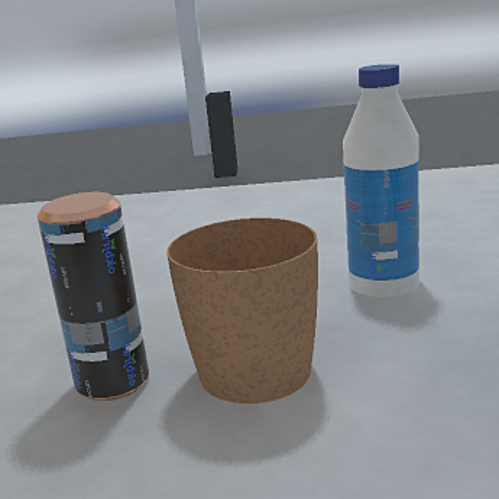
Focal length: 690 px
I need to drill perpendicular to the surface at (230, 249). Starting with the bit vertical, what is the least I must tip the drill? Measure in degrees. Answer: 87
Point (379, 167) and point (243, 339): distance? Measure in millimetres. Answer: 193
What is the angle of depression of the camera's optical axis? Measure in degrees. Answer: 21
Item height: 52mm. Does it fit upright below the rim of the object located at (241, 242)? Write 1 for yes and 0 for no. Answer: 1
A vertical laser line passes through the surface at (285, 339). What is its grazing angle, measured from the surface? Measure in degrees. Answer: 6
